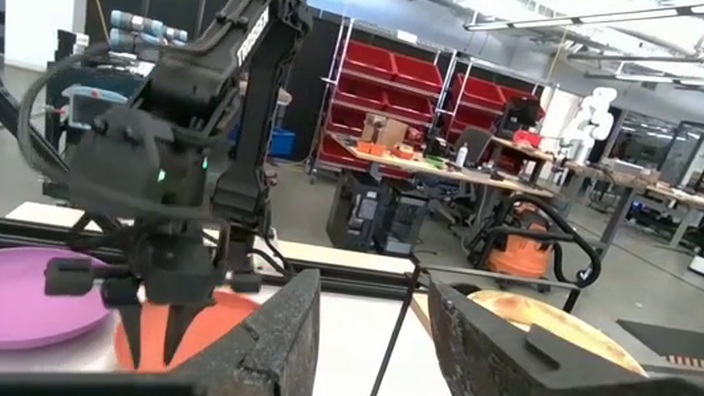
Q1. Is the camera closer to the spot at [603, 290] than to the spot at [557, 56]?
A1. Yes

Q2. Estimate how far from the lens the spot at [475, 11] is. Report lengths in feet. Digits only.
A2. 16.0

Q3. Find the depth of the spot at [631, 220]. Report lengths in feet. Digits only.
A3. 20.4

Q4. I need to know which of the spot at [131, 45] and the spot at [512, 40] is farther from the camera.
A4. spot at [512, 40]

